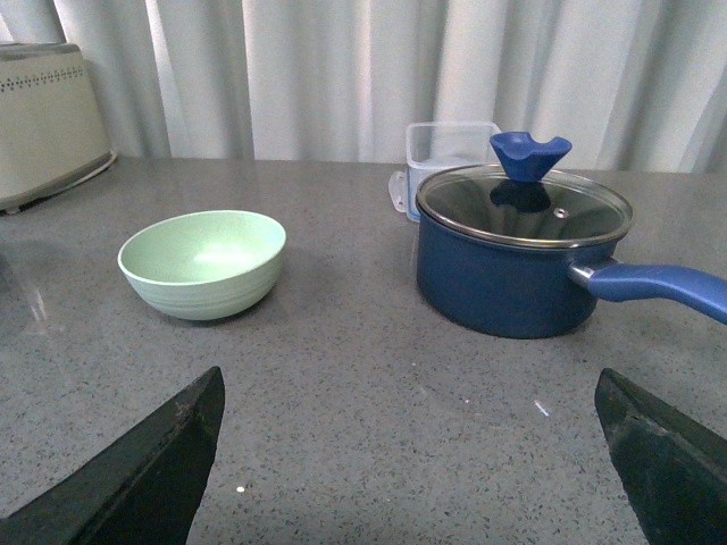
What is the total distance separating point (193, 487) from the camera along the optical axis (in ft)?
0.280

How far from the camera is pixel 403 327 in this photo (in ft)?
1.230

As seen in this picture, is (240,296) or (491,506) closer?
(491,506)

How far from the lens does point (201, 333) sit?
0.367m

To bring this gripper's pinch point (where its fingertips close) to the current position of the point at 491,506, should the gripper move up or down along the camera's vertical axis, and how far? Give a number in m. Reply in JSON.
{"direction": "down", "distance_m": 0.099}

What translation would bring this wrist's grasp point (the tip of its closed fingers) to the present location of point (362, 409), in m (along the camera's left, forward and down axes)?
(0.009, 0.198, 0.064)

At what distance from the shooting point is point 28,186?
59.5cm

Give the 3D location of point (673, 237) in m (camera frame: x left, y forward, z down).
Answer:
(-0.362, 0.526, -0.047)

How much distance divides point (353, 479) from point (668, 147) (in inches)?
29.83

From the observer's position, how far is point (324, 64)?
716 millimetres

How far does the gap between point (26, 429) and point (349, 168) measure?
1.850 ft

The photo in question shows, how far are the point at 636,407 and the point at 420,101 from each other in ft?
2.341

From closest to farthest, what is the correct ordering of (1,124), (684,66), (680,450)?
(680,450), (1,124), (684,66)

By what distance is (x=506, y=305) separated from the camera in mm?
345

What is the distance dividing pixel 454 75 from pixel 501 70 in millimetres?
74

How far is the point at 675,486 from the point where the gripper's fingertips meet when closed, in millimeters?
53

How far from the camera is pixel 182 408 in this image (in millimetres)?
83

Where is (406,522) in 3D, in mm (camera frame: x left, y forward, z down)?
(-22, 232, 126)

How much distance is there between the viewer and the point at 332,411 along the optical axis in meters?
0.297

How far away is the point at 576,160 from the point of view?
0.742 metres

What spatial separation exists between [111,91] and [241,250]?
0.511 m

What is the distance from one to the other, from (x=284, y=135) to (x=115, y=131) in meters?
0.300

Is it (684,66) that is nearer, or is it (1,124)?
(1,124)

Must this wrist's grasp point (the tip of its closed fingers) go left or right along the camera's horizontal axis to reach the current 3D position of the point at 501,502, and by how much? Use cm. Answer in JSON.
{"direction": "right", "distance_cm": 6.6}

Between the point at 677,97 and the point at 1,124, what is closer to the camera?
the point at 1,124

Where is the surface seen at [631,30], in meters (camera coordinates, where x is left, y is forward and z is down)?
(-0.375, 0.630, -0.349)

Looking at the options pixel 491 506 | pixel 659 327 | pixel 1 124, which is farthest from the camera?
pixel 1 124
